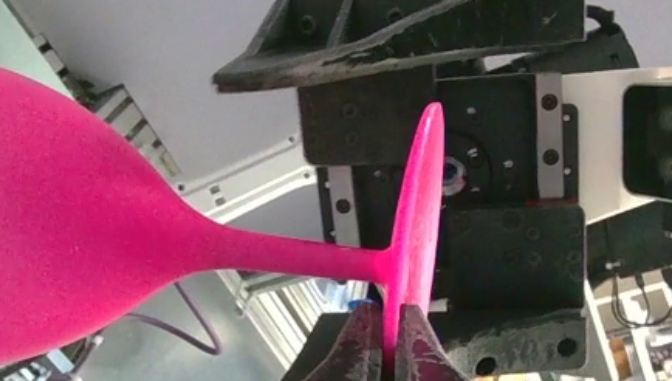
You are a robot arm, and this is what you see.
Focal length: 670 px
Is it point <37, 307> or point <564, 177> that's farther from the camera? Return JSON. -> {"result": "point <564, 177>"}
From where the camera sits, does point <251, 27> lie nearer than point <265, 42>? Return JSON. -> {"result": false}
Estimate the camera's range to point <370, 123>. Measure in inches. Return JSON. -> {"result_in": 9.4}
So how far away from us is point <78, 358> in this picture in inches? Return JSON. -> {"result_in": 24.0}
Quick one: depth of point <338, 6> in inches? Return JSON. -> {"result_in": 8.9}
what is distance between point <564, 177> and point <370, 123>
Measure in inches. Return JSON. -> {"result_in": 3.0}
